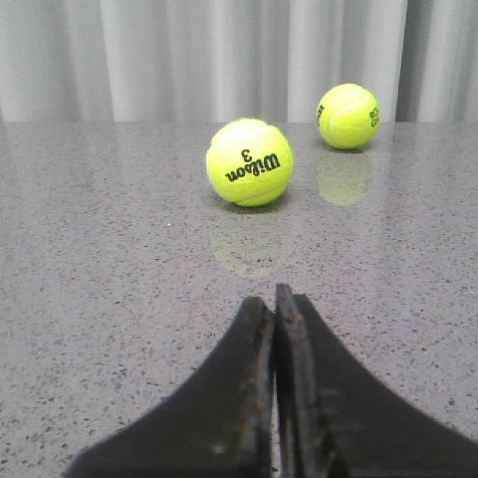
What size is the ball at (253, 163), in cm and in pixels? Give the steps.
Actual size ~ 6.3 cm
Edges: (209, 148), (290, 177)
Size in pixels = sqrt((290 - 209)**2 + (177 - 148)**2) = 86 px
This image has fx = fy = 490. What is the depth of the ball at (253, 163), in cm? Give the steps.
Depth = focal length * actual size / size in pixels = 490 * 6.3 / 86 = 35.9 cm
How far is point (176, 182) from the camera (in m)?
0.434
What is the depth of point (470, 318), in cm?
25.4
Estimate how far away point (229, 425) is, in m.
0.064
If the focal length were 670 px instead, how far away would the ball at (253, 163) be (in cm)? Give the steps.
Depth = focal length * actual size / size in pixels = 670 * 6.3 / 86 = 49.1 cm
